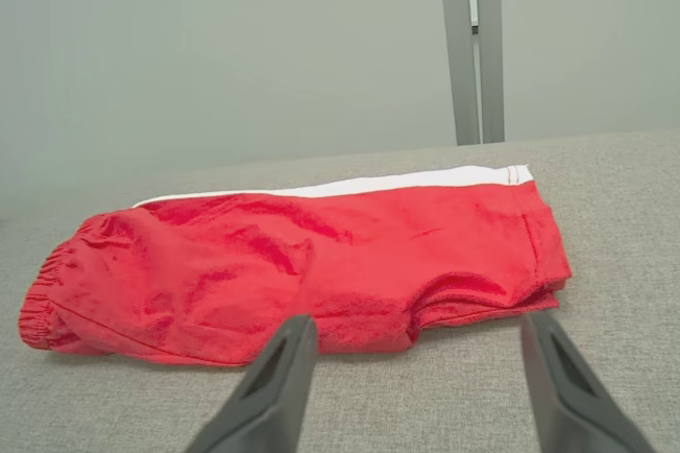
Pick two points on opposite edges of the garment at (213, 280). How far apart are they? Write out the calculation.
Actual size ≈ 30.7 cm
Opposite edges: (26, 299), (562, 246)
Apparent size = sqrt((562 - 26)^2 + (299 - 246)^2) = 539 px
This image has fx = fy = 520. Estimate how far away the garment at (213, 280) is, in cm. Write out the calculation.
Depth = focal length * actual size / apparent size = 520 * 30.7 / 539 = 29.6 cm
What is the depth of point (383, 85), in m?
0.775
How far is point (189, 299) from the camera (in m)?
0.281
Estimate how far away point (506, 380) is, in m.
0.242
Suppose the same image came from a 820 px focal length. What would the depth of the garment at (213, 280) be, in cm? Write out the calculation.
Depth = focal length * actual size / apparent size = 820 * 30.7 / 539 = 46.7 cm
